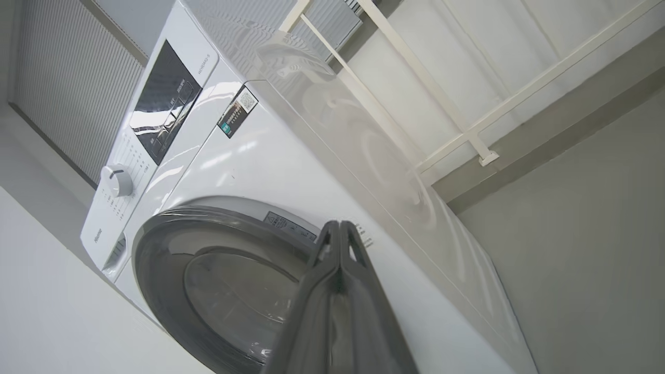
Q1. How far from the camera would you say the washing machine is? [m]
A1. 0.324

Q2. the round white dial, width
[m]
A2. 0.046

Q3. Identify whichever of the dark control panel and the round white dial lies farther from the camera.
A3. round white dial

